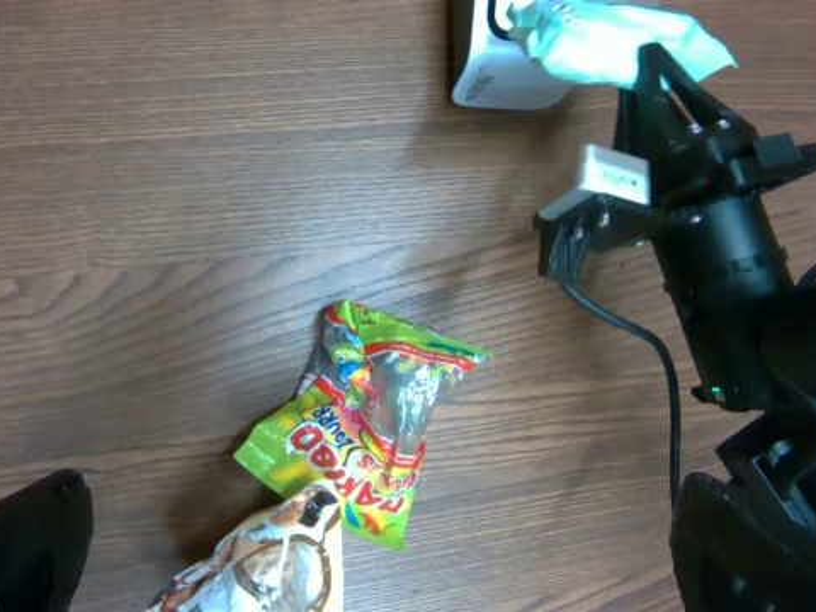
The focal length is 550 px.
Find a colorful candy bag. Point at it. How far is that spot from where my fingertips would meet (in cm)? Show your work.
Where the fingertips would meet: at (370, 503), depth ~ 9.5 cm
Colorful candy bag: at (344, 434), depth ~ 36.8 cm
Ahead = object depth - fingertip depth = 36.8 - 9.5 = 27.3 cm
Right of the fingertips ~ -2.0 cm
Down from the fingertips ~ 5.0 cm
Straight-line distance = sqrt(ahead**2 + right**2 + down**2) = sqrt(27.3**2 + (-2.0)**2 + 5.0**2) = 27.8 cm
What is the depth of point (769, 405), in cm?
27.6
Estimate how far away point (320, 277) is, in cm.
40.9
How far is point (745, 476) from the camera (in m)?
0.286
